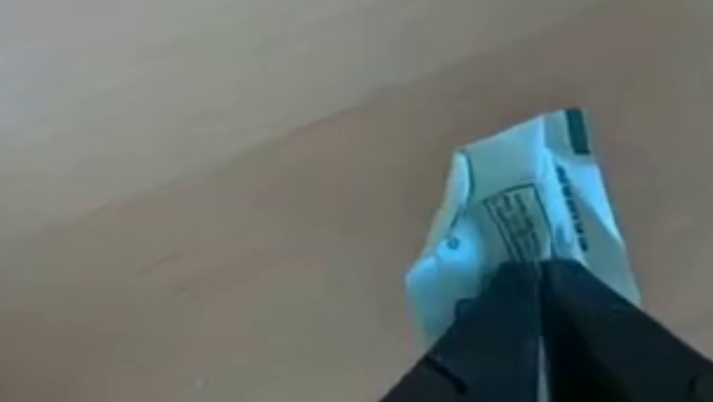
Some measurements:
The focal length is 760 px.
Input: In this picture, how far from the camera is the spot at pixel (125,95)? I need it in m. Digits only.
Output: 0.086
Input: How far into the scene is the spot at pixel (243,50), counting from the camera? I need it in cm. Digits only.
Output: 8.2
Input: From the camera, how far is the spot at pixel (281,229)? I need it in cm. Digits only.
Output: 8.9
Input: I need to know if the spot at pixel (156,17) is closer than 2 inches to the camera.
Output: no
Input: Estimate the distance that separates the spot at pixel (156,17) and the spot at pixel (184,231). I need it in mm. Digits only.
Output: 25
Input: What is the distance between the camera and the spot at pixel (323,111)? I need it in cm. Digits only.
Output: 8.3
